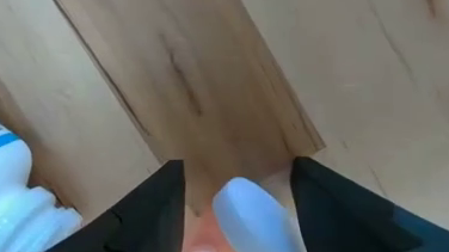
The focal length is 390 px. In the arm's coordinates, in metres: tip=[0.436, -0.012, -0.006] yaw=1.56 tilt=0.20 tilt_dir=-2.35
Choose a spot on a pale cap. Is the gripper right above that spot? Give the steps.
Pale cap: pixel (237, 239)
Where the gripper would land: (247, 173)
Error right in the image ≈ -0.002 m
Error up in the image ≈ -0.014 m
Image right, in the arm's axes = (cos(yaw), sin(yaw)) = (cos(1.56), sin(1.56)) = (0.011, 1.000)
Image up, in the arm's axes = (-sin(yaw), cos(yaw)) = (-1.000, 0.011)
Move = error right × image right + error up × image up = -0.002 × (0.011, 1.000) + (-0.014) × (-1.000, 0.011) = (0.014, -0.002) m
New position = tip + move = (0.436, -0.012) + (0.014, -0.002) = (0.450, -0.014) m
Distance to move = √(0.014² + (-0.002)²) = 0.014 m
Lined up (within 0.02 m)? 0.014 < 0.02, so yes
